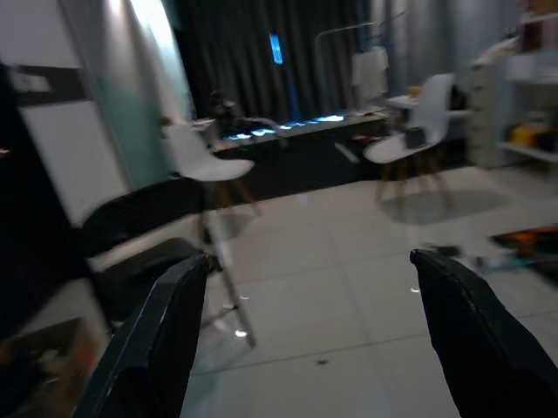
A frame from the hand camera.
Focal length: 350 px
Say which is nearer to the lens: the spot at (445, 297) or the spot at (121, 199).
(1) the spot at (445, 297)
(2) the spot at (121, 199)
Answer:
(1) the spot at (445, 297)
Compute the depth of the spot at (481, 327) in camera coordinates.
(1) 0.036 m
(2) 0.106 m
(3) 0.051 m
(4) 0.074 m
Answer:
(4) 0.074 m
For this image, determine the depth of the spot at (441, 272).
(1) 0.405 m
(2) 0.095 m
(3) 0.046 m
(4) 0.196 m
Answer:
(2) 0.095 m
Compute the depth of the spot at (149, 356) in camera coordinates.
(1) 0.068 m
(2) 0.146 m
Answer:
(1) 0.068 m
